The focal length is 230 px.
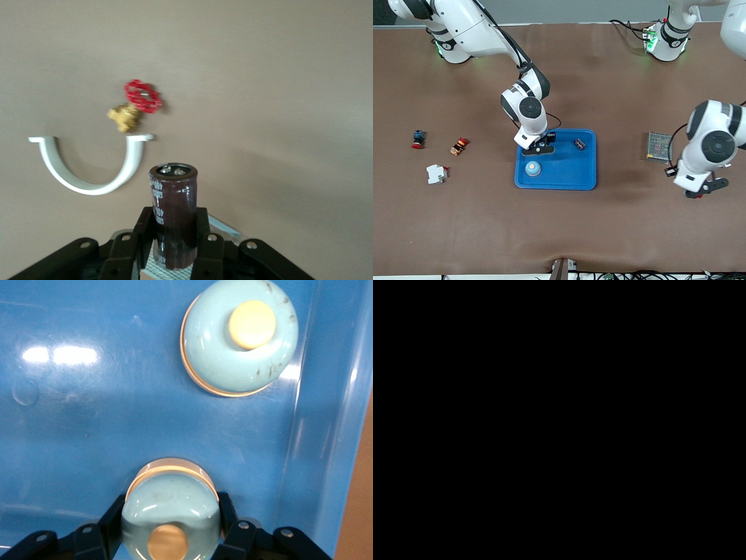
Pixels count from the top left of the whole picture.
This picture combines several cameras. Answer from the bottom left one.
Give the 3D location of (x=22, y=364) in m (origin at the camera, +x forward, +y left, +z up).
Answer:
(0.140, 0.103, 0.035)

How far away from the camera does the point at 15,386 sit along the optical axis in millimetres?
141

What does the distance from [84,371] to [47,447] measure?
56 mm

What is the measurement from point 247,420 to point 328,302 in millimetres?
82

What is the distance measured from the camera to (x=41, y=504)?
152 mm

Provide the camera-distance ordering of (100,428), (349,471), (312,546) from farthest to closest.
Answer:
(100,428)
(349,471)
(312,546)

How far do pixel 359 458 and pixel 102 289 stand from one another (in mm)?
201

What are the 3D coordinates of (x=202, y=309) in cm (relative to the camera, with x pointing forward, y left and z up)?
(10.6, -0.7, 5.3)

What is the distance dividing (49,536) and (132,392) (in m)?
0.09

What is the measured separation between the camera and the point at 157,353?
0.459ft

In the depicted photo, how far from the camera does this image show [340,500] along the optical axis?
123mm

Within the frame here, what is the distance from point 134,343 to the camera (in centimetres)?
13.9

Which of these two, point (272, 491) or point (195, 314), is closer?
point (195, 314)

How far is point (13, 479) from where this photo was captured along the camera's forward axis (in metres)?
0.15

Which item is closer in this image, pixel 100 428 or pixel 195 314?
pixel 195 314

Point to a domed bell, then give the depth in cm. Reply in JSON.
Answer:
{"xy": [171, 516], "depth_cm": 11.6}

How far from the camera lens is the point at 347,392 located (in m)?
0.12

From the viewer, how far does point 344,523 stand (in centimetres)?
16.0
